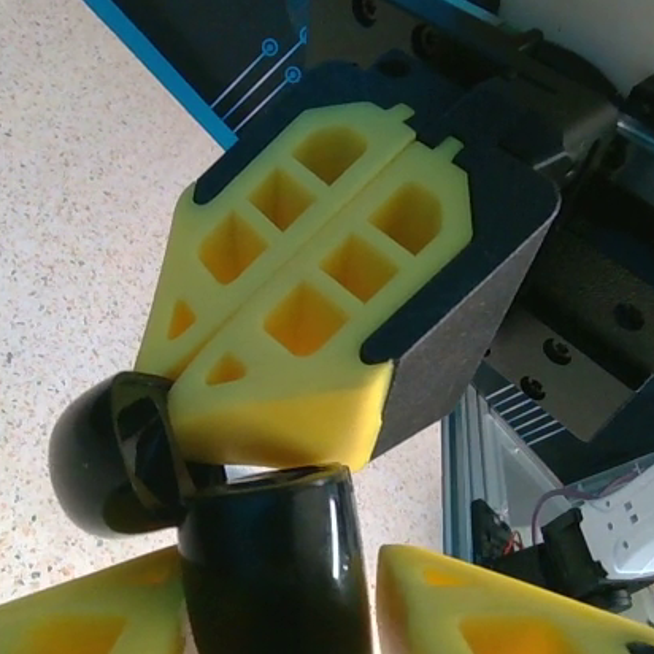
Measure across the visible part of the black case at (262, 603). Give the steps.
Physical span ≈ 2.0 cm
Opposite edges: (190, 613), (367, 589)
Span in the image = √((367 - 190)² + (613 - 589)²) = 179 px
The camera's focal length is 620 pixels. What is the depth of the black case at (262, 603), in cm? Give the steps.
Depth = focal length · physical span / span in the image = 620 · 2.0 / 179 = 6.9 cm
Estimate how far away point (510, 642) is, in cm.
6.4
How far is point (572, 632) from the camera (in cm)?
6.1
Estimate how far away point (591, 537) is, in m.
0.532
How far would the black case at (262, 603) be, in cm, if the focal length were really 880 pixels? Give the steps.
Depth = focal length · physical span / span in the image = 880 · 2.0 / 179 = 9.8 cm
